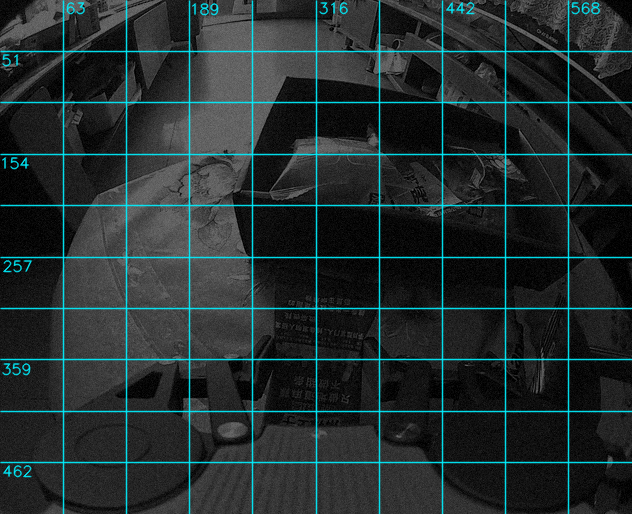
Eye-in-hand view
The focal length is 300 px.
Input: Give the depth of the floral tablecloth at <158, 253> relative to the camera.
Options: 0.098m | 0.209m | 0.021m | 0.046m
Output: 0.209m
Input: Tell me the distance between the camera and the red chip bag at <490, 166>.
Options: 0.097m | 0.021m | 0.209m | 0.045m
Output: 0.209m
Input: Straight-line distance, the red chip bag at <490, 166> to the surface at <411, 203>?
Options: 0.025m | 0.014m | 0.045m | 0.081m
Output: 0.081m
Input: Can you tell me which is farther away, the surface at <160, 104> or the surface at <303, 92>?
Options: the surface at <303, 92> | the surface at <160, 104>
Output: the surface at <160, 104>
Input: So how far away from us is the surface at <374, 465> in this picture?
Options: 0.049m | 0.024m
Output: 0.049m
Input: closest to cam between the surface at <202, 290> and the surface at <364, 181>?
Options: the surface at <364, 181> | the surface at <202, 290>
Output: the surface at <364, 181>
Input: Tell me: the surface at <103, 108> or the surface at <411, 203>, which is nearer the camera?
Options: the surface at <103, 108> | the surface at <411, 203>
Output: the surface at <411, 203>
